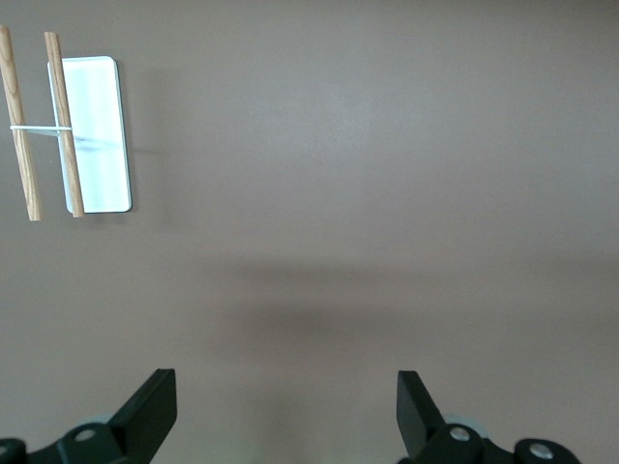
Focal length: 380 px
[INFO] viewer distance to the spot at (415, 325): 60.9cm
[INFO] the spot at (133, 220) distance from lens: 60.8cm
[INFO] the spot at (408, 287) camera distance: 60.0cm
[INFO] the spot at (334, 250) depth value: 59.7cm
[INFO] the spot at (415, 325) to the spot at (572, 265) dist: 25.9cm
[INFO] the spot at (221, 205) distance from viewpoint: 59.6cm
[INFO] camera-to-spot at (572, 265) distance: 58.0cm
